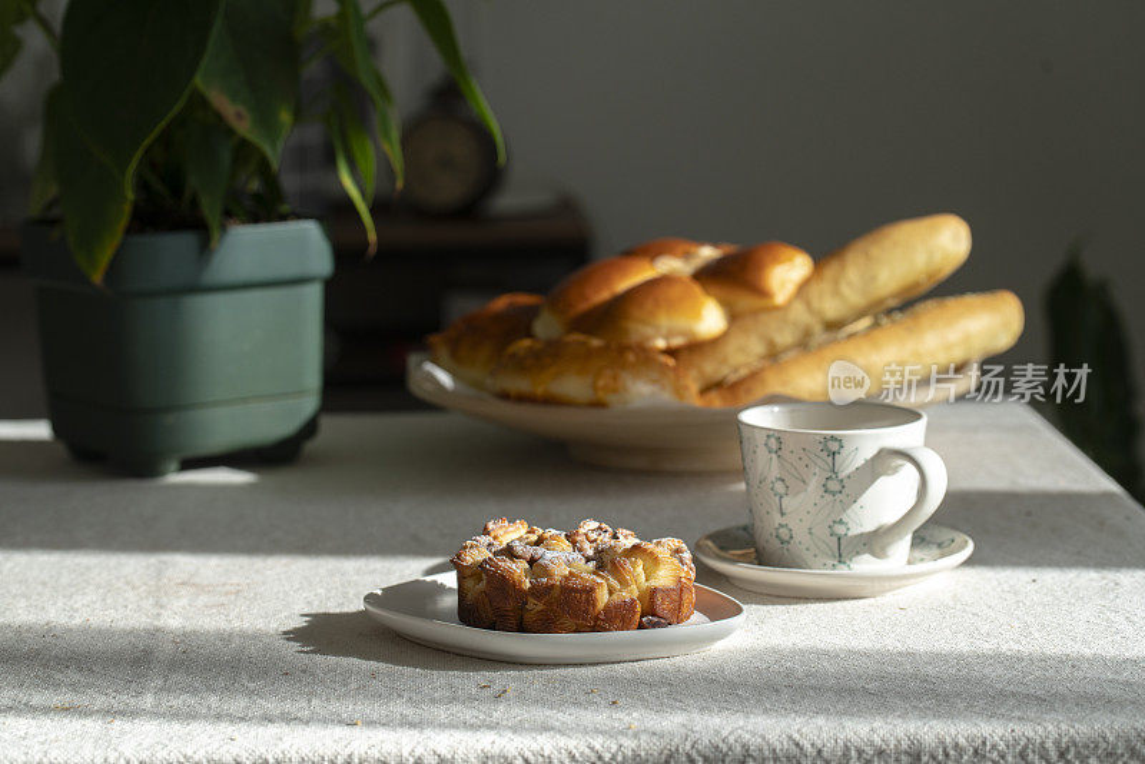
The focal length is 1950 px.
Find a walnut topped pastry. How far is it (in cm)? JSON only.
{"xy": [571, 578], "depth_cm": 87.0}
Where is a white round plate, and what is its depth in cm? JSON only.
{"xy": [603, 422], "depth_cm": 115.5}
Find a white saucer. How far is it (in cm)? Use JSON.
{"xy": [451, 635], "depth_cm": 87.6}
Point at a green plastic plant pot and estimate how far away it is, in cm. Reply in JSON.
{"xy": [183, 344], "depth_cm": 118.2}
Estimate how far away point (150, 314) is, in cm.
117.1
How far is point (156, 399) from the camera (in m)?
1.181
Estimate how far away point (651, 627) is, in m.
0.875
